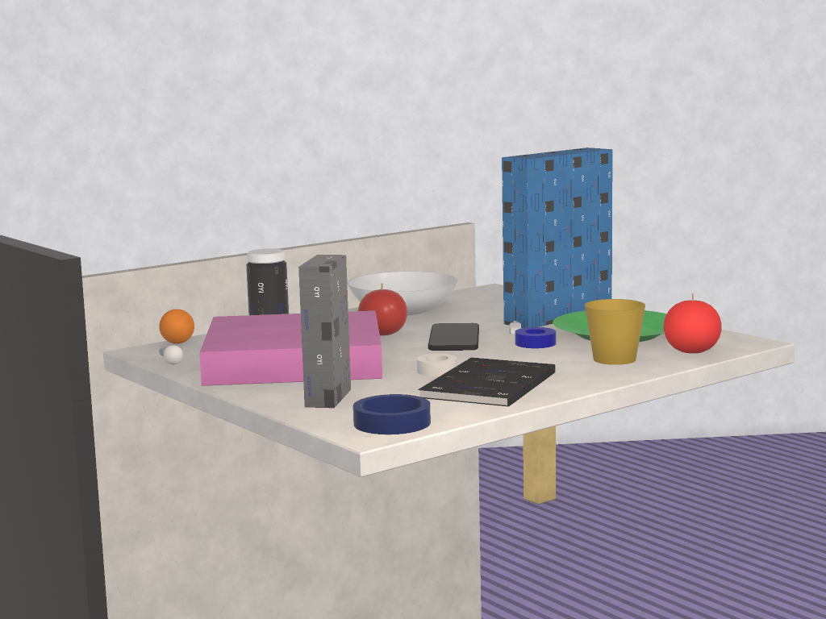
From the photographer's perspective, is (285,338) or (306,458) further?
(306,458)

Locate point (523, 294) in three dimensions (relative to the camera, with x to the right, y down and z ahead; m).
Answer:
(0.175, -0.024, 2.174)

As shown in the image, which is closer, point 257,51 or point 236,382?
point 236,382

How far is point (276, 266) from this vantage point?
217.7 centimetres

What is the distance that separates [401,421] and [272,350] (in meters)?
0.311

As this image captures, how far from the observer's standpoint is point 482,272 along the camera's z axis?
4.413 m

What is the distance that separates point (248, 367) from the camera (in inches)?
74.20

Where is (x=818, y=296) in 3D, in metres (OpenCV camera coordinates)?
(1.328, -0.044, 4.512)

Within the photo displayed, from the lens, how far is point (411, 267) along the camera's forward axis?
2530 millimetres

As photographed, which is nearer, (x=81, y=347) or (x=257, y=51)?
(x=81, y=347)

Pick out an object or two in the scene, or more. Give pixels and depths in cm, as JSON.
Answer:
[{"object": "phone", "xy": [454, 337], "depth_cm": 210.1}]

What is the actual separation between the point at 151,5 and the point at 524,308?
239.9 cm

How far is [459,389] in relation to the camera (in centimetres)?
179.0

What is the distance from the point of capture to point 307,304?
5.701ft

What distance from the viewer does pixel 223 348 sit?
1.895 metres

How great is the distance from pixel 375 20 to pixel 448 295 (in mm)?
2117

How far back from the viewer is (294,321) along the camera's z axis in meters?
2.053

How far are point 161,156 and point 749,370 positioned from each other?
8.745 feet
